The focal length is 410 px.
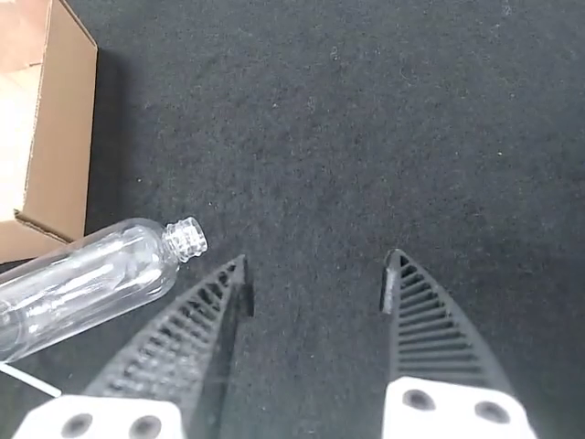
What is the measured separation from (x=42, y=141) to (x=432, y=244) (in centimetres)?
21.2

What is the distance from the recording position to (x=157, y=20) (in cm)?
30.3

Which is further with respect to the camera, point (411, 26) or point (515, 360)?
point (411, 26)

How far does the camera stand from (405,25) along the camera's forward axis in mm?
261

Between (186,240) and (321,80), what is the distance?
13.1 cm

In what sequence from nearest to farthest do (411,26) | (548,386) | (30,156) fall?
(548,386)
(30,156)
(411,26)

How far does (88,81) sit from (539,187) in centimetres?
28.3

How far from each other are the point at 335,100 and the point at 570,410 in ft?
0.626

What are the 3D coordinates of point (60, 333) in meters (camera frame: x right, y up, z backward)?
(-0.110, -0.058, -0.202)

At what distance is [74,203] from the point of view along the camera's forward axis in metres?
0.243

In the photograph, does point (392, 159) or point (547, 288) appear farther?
point (392, 159)

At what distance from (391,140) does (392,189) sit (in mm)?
31

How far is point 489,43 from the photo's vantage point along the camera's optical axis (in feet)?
0.806

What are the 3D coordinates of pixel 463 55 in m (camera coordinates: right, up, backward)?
(0.105, 0.094, -0.246)

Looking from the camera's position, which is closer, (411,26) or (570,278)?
(570,278)

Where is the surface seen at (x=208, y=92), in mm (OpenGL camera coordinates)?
(-50, 79, -269)

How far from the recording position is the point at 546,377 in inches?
6.99

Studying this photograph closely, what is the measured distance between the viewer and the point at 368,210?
0.219m

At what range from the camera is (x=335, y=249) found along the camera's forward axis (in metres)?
0.215

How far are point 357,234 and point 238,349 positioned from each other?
83 mm

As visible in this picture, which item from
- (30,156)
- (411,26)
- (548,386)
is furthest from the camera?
(411,26)

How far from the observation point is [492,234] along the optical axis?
0.670 feet

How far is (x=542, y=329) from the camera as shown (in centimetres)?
18.5
